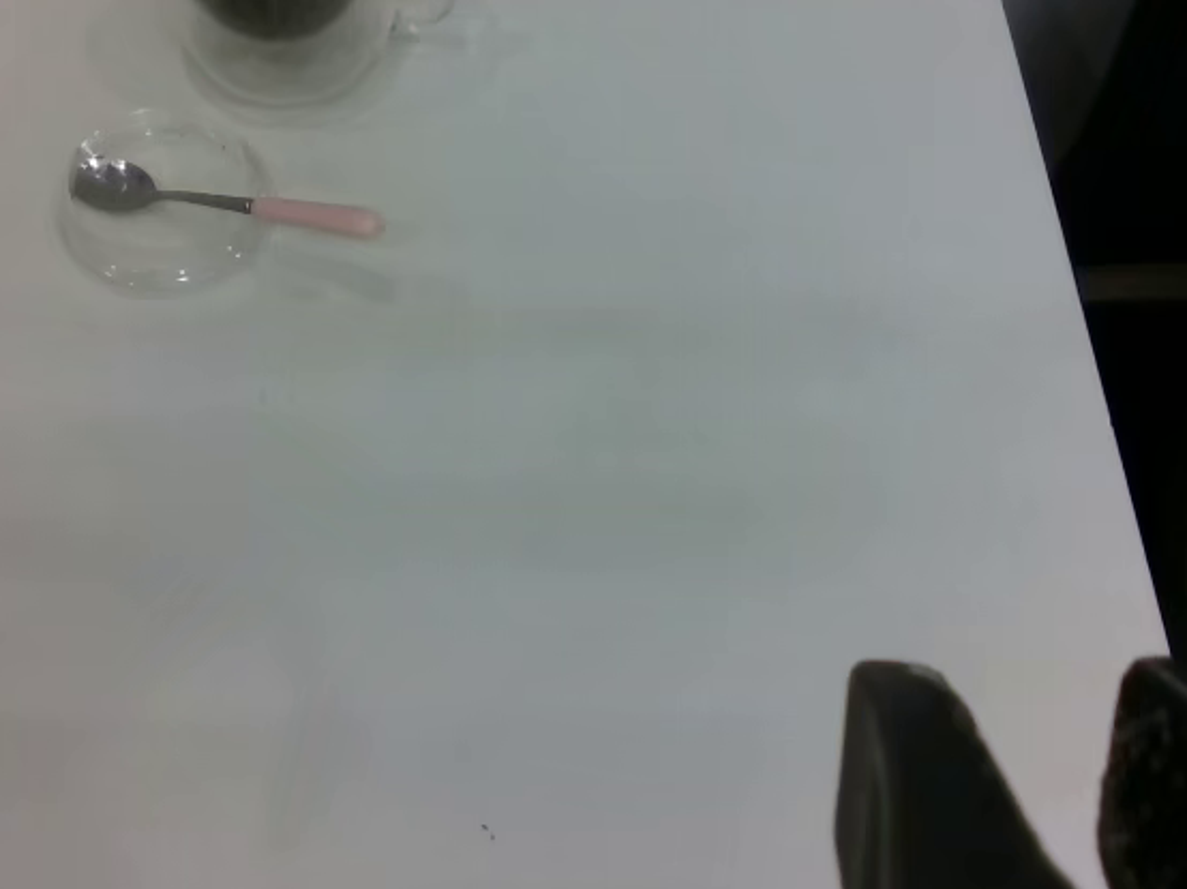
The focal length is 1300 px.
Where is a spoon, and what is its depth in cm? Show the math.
Position in the image: (106, 183)
Edges: (71, 180), (379, 218)
Span in pixels = sqrt((379 - 71)^2 + (218 - 180)^2) = 310 px
Physical span: about 13.1 cm
Distance from the camera = focal length * physical span / span in pixels = 1300 * 13.1 / 310 = 54.9 cm
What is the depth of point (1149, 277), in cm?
86.5
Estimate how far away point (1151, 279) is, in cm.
86.4
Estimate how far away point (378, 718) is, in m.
0.451
